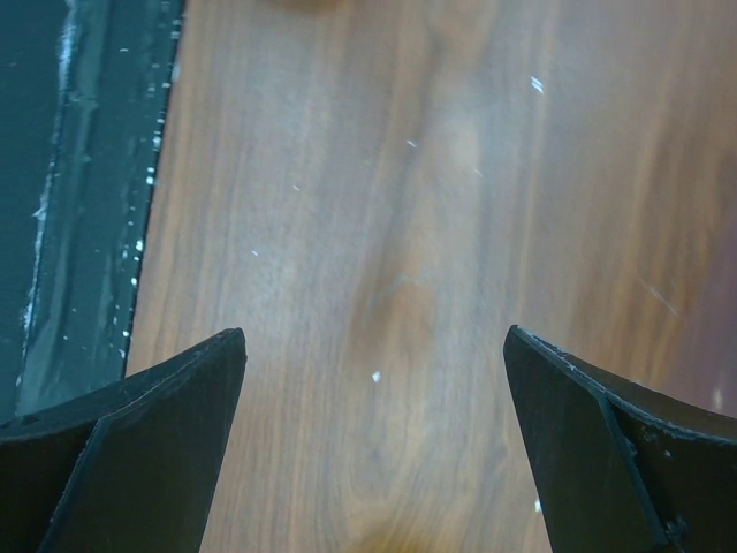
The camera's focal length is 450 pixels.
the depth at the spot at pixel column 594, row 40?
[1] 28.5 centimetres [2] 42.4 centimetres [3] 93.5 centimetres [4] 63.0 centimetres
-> 1
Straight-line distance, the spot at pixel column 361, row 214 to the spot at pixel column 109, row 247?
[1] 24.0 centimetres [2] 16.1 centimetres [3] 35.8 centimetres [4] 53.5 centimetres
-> 2
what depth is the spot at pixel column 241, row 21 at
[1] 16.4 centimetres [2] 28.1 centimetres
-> 2
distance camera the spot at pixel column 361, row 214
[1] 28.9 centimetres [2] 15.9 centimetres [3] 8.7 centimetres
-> 1
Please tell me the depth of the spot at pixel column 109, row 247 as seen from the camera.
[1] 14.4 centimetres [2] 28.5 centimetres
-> 2
